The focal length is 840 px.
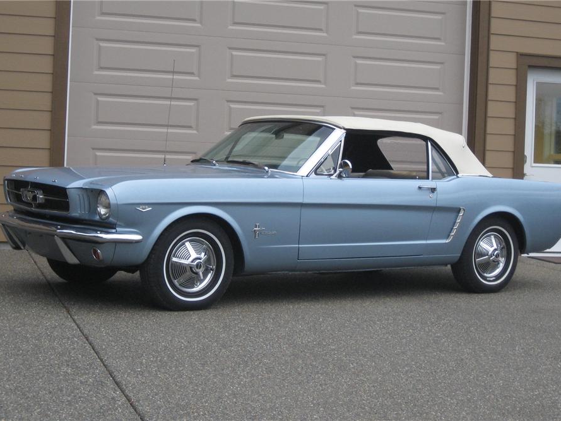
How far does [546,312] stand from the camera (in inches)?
239

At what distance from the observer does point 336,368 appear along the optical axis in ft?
13.9

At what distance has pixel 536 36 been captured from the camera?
9.64 meters

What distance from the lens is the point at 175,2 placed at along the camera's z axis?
28.4 feet

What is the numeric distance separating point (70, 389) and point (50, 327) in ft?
3.69

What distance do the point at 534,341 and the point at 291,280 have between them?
8.19 ft

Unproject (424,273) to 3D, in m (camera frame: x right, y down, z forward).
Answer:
(1.36, 0.60, 7.93)

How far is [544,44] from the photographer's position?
968cm

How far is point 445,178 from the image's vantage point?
6647 mm

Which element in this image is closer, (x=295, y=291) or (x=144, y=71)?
(x=295, y=291)

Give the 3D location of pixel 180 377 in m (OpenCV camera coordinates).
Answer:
(-0.46, 0.78, 3.91)

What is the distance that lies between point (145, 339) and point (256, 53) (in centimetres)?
497

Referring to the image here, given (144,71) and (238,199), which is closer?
(238,199)

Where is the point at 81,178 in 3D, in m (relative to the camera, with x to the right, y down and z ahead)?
(-1.22, -0.19, 5.17)

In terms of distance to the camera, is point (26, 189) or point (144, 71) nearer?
point (26, 189)

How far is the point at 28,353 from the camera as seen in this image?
4169 mm

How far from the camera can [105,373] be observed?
3.90 m

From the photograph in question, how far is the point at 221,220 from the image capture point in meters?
5.42

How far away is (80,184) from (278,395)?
204 centimetres

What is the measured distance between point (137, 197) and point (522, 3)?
6.25 metres

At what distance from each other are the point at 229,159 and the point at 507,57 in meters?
4.61

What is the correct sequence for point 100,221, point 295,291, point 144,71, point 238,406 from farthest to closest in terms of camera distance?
point 144,71, point 295,291, point 100,221, point 238,406

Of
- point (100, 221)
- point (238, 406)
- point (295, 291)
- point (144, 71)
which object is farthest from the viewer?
point (144, 71)
